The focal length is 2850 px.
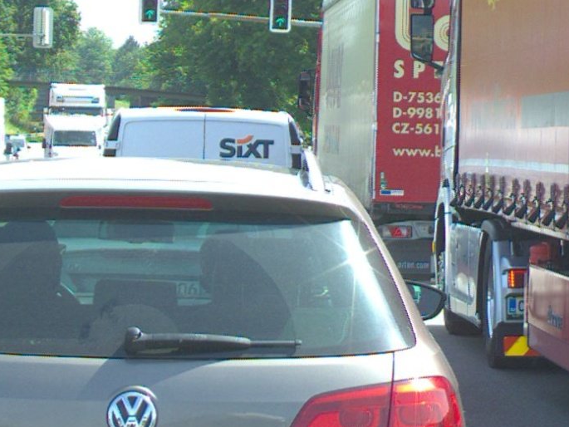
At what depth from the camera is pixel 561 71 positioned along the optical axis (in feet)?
56.7

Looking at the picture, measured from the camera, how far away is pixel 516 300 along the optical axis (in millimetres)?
20339

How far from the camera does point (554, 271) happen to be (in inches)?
752

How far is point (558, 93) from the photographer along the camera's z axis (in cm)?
1772

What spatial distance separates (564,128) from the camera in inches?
682

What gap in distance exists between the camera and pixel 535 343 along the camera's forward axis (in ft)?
63.4
